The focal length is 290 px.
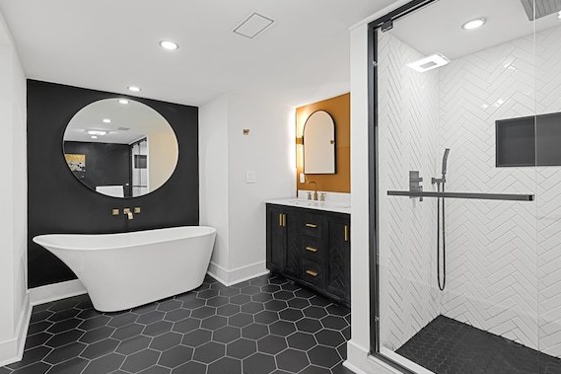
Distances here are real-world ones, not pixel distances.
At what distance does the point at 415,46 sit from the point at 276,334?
242 cm

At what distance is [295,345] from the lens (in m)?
2.24

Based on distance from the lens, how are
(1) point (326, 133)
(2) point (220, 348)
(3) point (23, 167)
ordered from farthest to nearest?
(1) point (326, 133)
(3) point (23, 167)
(2) point (220, 348)

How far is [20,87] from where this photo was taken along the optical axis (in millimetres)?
2678

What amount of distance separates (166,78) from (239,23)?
1.41 m

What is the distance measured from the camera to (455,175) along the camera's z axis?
1836mm

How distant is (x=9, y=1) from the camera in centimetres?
172

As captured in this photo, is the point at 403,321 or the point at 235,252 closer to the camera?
the point at 403,321

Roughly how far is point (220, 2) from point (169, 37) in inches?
25.4

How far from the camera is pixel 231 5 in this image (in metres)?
1.75

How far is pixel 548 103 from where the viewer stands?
1.41 metres

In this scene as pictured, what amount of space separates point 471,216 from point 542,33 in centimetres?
110

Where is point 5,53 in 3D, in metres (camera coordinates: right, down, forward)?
(-2.03, -0.99, 2.17)

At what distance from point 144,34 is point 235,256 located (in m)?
2.50

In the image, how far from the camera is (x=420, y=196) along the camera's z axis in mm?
1946

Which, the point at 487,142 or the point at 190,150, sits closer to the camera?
the point at 487,142

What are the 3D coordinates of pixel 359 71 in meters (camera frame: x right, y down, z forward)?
(0.55, -0.80, 1.96)

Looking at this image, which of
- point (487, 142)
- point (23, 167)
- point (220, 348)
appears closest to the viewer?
point (487, 142)

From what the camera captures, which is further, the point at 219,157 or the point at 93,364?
the point at 219,157

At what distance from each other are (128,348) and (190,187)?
2257 mm

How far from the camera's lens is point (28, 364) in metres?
2.11

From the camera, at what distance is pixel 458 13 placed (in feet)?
5.52

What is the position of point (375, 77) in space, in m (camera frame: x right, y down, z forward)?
(0.65, -0.75, 1.92)
